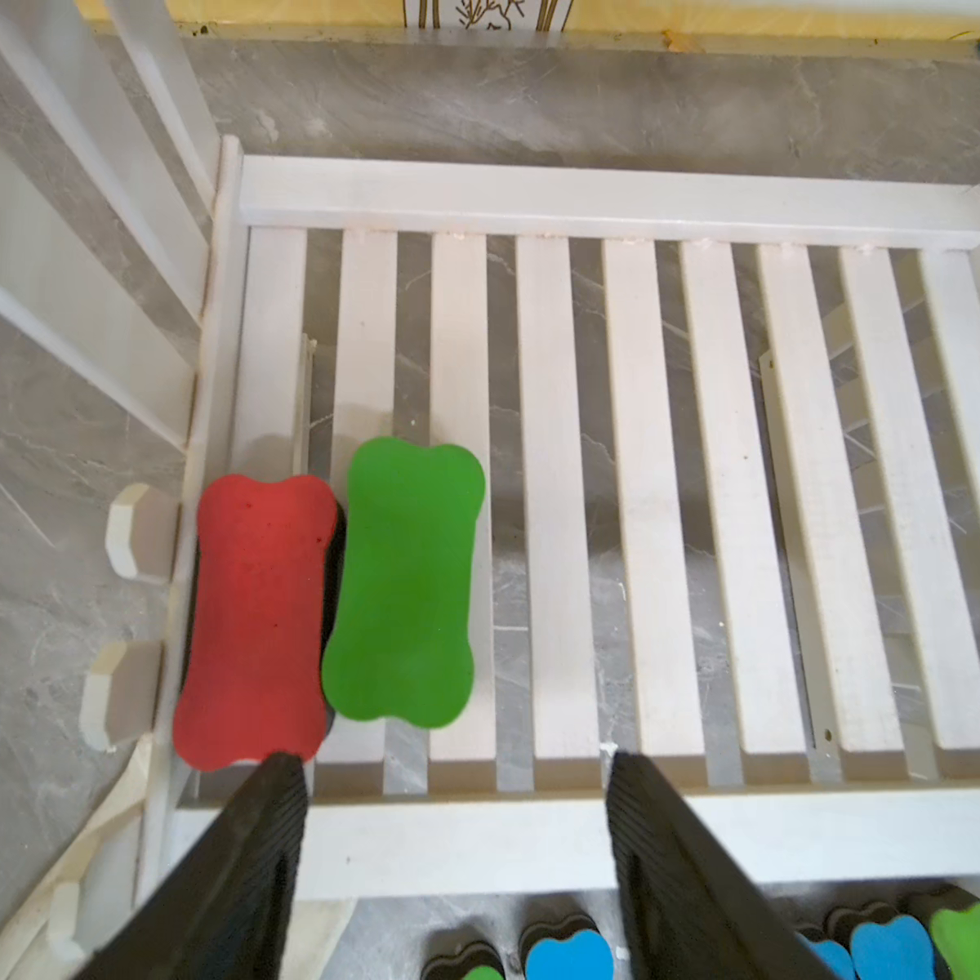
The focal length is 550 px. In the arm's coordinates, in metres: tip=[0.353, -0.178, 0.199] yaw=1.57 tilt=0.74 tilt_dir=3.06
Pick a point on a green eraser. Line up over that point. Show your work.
Green eraser: pixel (397, 655)
Where the gripper would land: (435, 739)
Gap right in the picture ≈ -0.010 m
Gap up in the picture ≈ 0.018 m
Picture right, in the arm's axes = (cos(yaw), sin(yaw)) = (cos(1.57), sin(1.57)) = (0.001, 1.000)
Picture up, in the arm's axes = (-sin(yaw), cos(yaw)) = (-1.000, 0.001)
Move = gap right × picture right + gap up × picture up = -0.010 × (0.001, 1.000) + 0.018 × (-1.000, 0.001) = (-0.018, -0.010) m
New position = tip + move = (0.353, -0.178) + (-0.018, -0.010) = (0.335, -0.188) m
Distance to move = √((-0.018)² + (-0.010)²) = 0.021 m
Lined up already (within 0.02 m)? 0.021 ≥ 0.02, so no
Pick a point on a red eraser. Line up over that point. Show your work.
Red eraser: pixel (250, 706)
Where the gripper would land: (435, 739)
Gap right in the picture ≈ -0.046 m
Gap up in the picture ≈ 0.007 m
Picture right, in the arm's axes = (cos(yaw), sin(yaw)) = (cos(1.57), sin(1.57)) = (0.001, 1.000)
Picture up, in the arm's axes = (-sin(yaw), cos(yaw)) = (-1.000, 0.001)
Move = gap right × picture right + gap up × picture up = -0.046 × (0.001, 1.000) + 0.007 × (-1.000, 0.001) = (-0.007, -0.046) m
New position = tip + move = (0.353, -0.178) + (-0.007, -0.046) = (0.346, -0.224) m
Distance to move = √((-0.007)² + (-0.046)²) = 0.047 m
Lined up already (within 0.02 m)? 0.047 ≥ 0.02, so no
